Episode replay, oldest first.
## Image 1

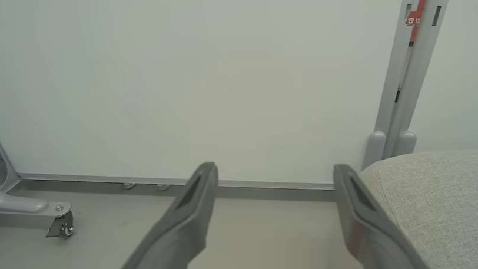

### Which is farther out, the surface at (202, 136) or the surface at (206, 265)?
the surface at (202, 136)

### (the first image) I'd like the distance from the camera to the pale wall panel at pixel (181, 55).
about 25.2 in

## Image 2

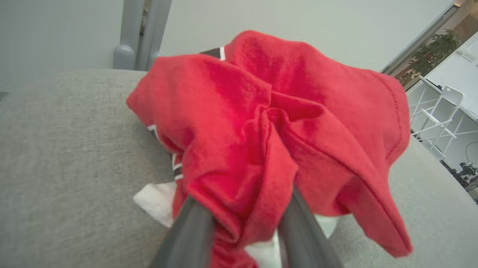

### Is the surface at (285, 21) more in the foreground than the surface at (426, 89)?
yes

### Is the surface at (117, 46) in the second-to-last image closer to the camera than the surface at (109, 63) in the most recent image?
no

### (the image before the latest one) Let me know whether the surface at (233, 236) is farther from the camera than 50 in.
no

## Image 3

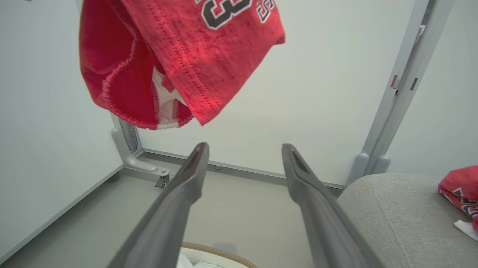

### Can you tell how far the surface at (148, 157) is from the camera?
about 36.8 in

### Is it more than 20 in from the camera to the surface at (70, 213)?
yes

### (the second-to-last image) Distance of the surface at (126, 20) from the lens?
about 13.8 in

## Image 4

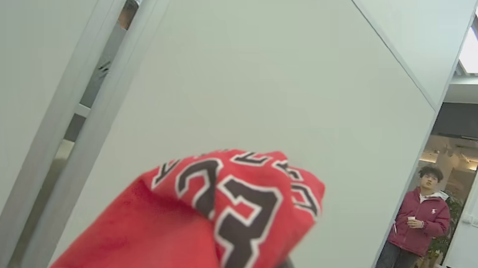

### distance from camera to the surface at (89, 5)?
about 17.1 in

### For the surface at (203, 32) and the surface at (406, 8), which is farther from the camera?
the surface at (406, 8)

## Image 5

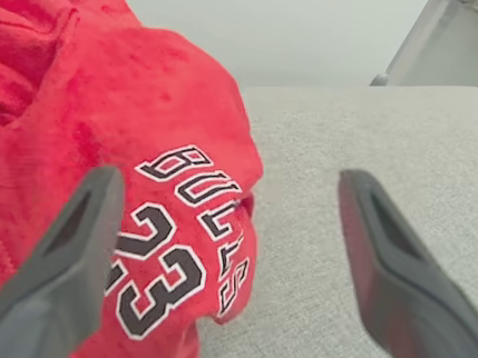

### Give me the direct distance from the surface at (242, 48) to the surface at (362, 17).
about 9.8 in

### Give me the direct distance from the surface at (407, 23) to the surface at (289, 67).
about 10.8 in

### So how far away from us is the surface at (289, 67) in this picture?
about 37.3 in

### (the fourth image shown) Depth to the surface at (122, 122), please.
about 18.7 in

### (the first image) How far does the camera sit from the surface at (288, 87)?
about 24.9 in

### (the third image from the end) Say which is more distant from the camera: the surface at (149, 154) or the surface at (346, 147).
the surface at (149, 154)

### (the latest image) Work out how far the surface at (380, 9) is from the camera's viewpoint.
about 38.8 in

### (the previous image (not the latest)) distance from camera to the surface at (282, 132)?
about 25.5 in

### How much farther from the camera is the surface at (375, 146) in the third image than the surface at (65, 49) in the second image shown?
10.6 in

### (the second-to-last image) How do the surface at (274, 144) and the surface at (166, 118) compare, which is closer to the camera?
the surface at (166, 118)

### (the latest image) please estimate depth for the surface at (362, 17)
about 38.2 in

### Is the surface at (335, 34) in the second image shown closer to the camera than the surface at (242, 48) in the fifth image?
yes

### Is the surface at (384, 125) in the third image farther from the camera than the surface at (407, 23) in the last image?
no

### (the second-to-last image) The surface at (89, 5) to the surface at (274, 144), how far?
about 15.7 in

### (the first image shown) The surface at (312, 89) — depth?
about 24.7 in

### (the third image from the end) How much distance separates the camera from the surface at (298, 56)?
about 22.1 in

